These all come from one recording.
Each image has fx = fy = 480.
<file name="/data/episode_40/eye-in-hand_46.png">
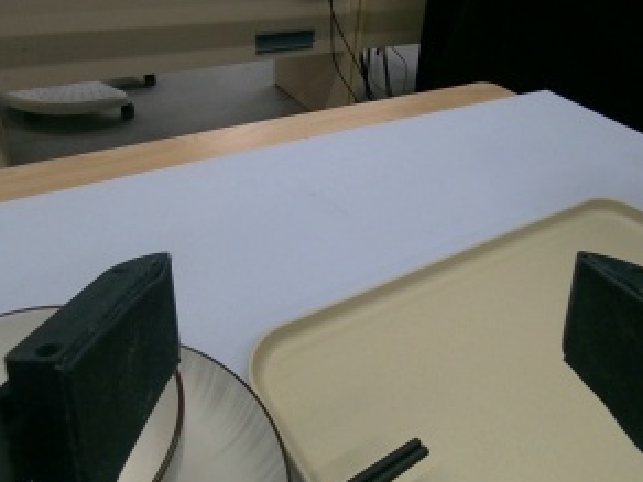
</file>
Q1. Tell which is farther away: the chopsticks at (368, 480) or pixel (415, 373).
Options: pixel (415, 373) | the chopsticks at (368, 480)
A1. pixel (415, 373)

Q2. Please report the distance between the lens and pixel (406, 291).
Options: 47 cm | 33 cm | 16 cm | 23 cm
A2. 33 cm

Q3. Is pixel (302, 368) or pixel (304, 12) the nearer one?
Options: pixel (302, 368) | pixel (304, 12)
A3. pixel (302, 368)

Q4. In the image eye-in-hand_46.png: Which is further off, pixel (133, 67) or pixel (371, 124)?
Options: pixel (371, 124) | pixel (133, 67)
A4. pixel (133, 67)

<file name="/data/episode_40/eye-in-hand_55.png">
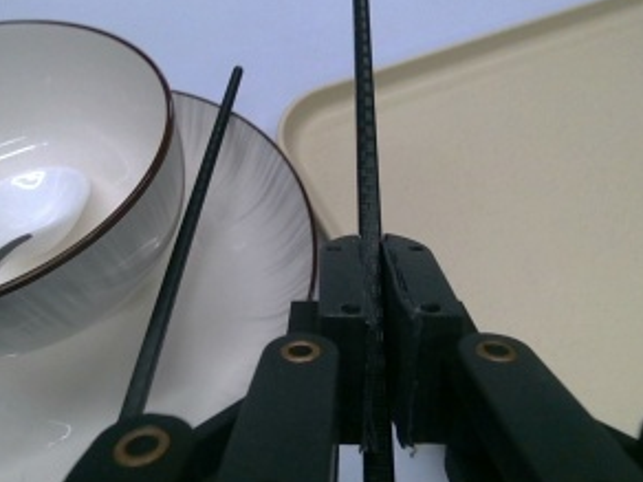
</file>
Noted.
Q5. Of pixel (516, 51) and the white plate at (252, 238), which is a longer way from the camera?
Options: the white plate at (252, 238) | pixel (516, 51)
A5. pixel (516, 51)

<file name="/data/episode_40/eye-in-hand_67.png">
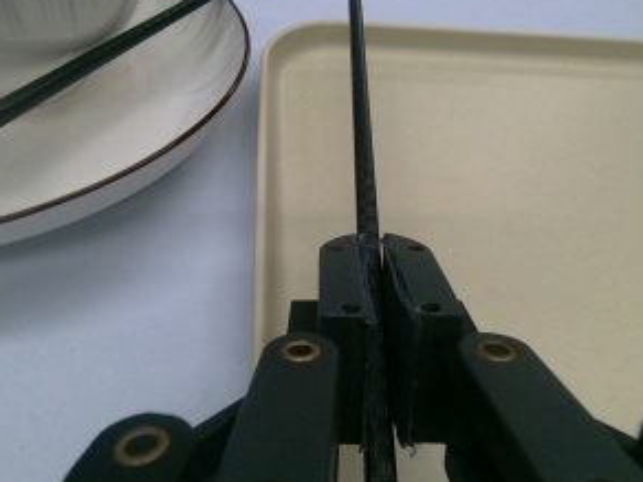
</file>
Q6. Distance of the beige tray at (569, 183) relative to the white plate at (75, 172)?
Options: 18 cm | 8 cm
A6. 18 cm

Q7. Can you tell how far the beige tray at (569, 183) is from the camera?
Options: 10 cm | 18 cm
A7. 18 cm

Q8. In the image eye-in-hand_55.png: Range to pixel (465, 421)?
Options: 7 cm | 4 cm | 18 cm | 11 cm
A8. 7 cm

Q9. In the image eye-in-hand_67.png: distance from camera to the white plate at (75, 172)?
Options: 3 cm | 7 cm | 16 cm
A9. 16 cm

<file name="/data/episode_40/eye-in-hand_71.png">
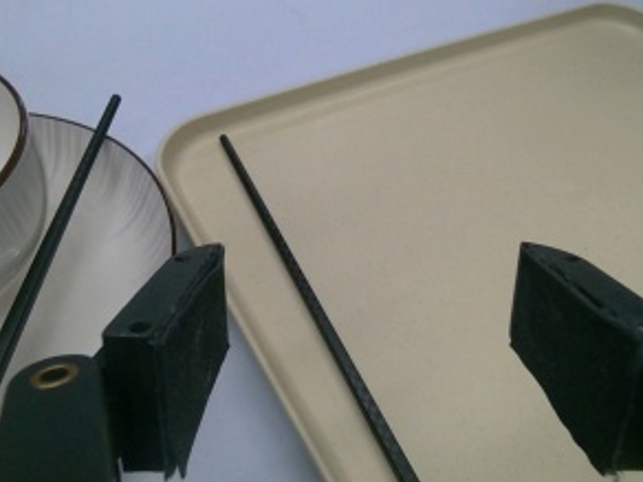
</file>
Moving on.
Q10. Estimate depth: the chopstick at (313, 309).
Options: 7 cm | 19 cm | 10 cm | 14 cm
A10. 19 cm

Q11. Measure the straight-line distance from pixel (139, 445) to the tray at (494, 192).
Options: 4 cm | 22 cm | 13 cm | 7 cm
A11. 22 cm

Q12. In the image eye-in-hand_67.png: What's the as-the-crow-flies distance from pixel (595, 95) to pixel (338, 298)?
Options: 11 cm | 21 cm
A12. 21 cm

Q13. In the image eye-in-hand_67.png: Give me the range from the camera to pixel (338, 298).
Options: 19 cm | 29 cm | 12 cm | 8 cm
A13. 8 cm

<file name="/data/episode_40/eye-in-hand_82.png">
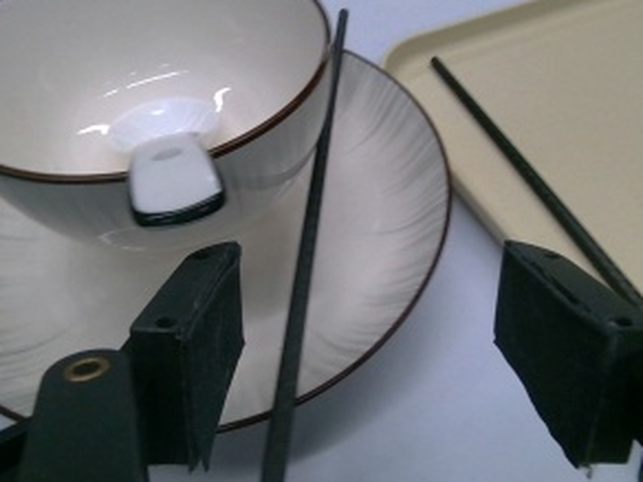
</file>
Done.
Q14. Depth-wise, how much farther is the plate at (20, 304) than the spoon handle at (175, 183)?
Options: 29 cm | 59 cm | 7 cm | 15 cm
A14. 7 cm

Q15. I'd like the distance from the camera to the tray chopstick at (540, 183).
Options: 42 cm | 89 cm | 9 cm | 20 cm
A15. 20 cm

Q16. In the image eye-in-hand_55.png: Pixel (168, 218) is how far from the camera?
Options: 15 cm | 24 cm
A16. 15 cm

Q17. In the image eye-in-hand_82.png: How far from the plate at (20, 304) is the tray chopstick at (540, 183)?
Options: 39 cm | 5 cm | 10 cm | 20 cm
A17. 20 cm

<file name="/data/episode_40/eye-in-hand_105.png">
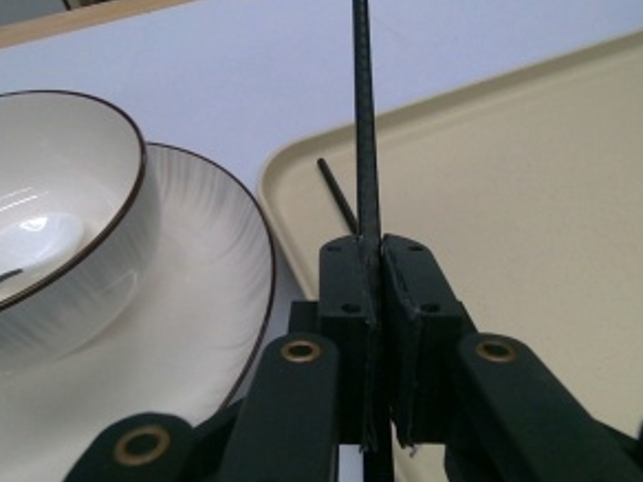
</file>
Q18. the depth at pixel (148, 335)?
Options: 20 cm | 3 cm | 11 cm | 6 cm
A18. 20 cm

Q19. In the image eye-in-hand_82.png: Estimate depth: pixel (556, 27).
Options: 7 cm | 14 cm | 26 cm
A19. 26 cm

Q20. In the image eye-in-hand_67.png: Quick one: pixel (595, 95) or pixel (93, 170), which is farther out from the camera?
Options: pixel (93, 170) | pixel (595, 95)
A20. pixel (595, 95)

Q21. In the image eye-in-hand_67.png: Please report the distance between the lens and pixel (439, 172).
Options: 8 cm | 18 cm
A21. 18 cm

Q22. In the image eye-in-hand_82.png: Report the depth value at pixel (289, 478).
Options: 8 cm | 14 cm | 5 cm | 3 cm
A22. 14 cm

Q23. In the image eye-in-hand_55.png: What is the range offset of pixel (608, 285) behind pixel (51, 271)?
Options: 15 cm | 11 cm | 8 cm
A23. 8 cm

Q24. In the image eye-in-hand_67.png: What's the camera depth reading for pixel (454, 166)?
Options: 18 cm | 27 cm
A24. 18 cm

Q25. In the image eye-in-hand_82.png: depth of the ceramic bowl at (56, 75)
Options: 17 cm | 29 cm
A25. 17 cm

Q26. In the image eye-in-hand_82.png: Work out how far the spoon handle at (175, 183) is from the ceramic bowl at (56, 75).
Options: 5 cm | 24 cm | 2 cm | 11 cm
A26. 11 cm

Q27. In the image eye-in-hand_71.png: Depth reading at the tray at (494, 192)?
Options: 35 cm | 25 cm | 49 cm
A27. 25 cm

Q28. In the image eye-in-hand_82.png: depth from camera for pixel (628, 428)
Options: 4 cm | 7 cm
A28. 7 cm

